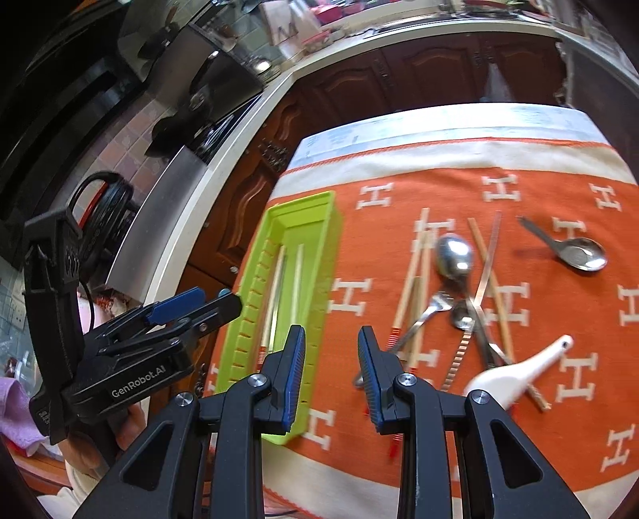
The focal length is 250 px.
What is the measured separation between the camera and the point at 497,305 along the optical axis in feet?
0.637

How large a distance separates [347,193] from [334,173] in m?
0.066

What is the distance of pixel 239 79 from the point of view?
664mm

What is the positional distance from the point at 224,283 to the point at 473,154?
1.759 feet

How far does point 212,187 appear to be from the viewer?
0.463 meters

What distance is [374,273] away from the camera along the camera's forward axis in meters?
0.281

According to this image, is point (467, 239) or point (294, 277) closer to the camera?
point (467, 239)

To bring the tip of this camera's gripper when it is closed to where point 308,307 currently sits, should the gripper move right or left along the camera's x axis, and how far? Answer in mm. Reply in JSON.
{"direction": "left", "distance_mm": 23}

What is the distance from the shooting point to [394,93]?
737 mm

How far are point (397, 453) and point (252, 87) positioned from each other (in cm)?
110.1

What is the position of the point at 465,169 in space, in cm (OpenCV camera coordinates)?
(18.4, -14.4, 27.6)

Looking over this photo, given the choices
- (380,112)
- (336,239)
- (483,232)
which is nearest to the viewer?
(483,232)

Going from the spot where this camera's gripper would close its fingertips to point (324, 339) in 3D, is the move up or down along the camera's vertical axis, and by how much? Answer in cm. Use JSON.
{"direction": "down", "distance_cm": 3.8}

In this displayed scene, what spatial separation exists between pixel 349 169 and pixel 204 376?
500mm

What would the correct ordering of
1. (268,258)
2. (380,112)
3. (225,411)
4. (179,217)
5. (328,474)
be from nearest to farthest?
(225,411) < (328,474) < (268,258) < (179,217) < (380,112)

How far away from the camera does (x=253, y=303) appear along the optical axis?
0.325 metres

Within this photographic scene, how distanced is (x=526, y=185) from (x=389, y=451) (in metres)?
0.343

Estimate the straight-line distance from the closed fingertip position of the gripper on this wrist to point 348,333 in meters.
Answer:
0.138

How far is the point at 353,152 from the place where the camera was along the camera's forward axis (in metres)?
0.407

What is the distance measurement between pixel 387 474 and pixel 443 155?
1.325 ft

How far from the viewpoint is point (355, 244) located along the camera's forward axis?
0.312 meters

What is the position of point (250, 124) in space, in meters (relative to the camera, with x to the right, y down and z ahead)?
(-0.217, -0.405, 0.549)

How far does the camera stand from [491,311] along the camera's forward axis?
198 mm

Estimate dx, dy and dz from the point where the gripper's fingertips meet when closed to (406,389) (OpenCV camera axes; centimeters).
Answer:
(2.4, 0.2, -5.6)

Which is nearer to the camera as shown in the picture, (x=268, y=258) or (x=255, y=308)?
(x=255, y=308)

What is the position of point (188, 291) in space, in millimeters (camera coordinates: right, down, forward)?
(-130, 15, 198)

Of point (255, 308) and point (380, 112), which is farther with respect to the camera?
point (380, 112)
